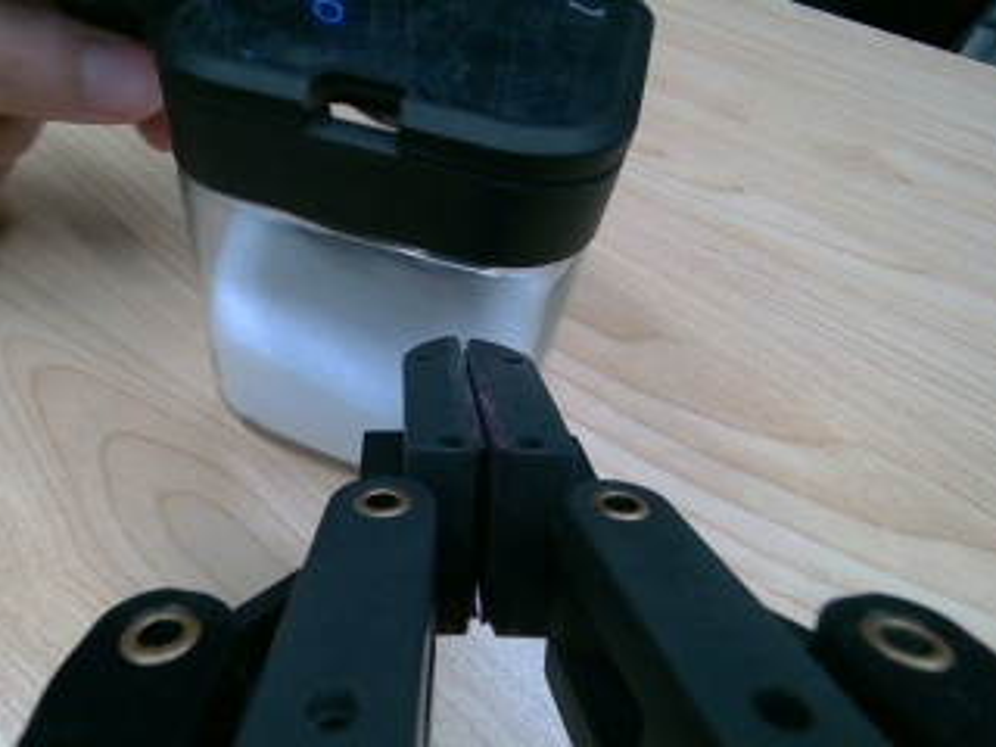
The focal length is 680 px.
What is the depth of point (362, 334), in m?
0.109
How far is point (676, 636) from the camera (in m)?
0.055
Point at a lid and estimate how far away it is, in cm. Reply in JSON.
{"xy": [493, 85], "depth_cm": 9.2}
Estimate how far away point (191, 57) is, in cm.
9.6
